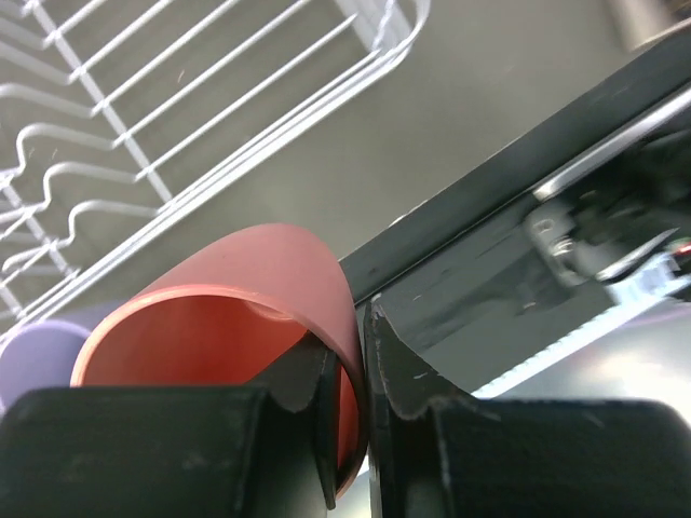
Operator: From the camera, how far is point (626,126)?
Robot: 311 mm or so.
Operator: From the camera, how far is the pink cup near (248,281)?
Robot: 113 mm or so.
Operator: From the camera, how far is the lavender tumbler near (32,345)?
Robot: 253 mm or so.
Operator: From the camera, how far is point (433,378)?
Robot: 83 mm or so.
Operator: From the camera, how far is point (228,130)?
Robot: 332 mm or so.
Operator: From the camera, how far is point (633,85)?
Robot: 311 mm or so.
